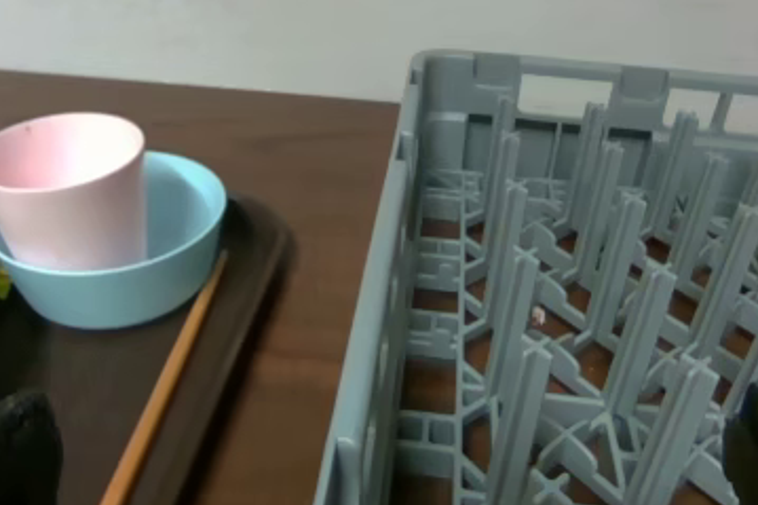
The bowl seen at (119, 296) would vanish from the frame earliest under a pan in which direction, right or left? right
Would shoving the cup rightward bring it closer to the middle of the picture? yes
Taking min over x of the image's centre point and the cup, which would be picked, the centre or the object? the object
